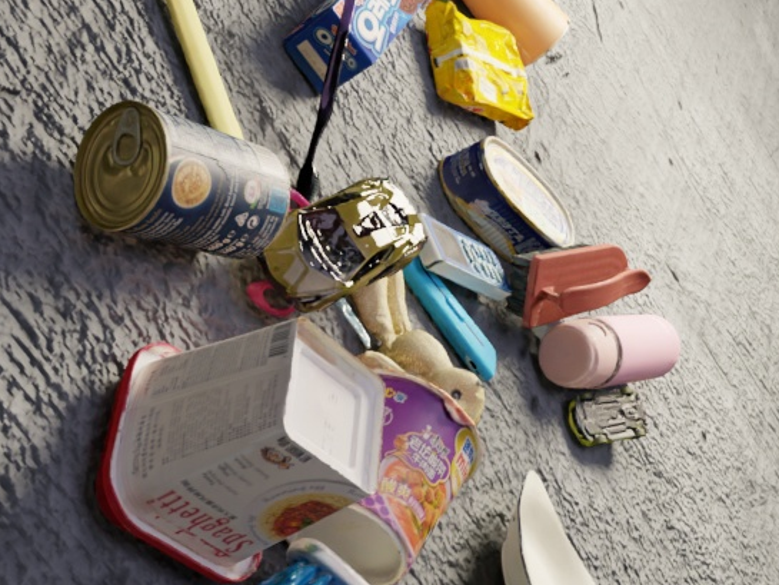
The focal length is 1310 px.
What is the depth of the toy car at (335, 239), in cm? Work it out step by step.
Edges: (245, 290), (416, 209)
Actual size parallel to the image plane ≈ 12.8 cm
Size in pixels = sqrt((416 - 245)^2 + (290 - 209)^2) = 189 px
Depth = focal length * actual size / size in pixels = 1310 * 12.8 / 189 = 88.7 cm
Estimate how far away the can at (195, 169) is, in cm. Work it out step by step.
Edges: (78, 149), (283, 222)
Actual size parallel to the image plane ≈ 13.0 cm
Size in pixels = sqrt((283 - 78)^2 + (222 - 149)^2) = 218 px
Depth = focal length * actual size / size in pixels = 1310 * 13.0 / 218 = 78.1 cm
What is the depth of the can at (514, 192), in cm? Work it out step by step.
Edges: (468, 145), (561, 249)
Actual size parallel to the image plane ≈ 12.4 cm
Size in pixels = sqrt((561 - 468)^2 + (249 - 145)^2) = 140 px
Depth = focal length * actual size / size in pixels = 1310 * 12.4 / 140 = 116.0 cm
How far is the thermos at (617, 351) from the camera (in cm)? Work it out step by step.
Edges: (537, 356), (681, 347)
Actual size parallel to the image plane ≈ 13.4 cm
Size in pixels = sqrt((681 - 537)^2 + (356 - 347)^2) = 144 px
Depth = focal length * actual size / size in pixels = 1310 * 13.4 / 144 = 121.9 cm
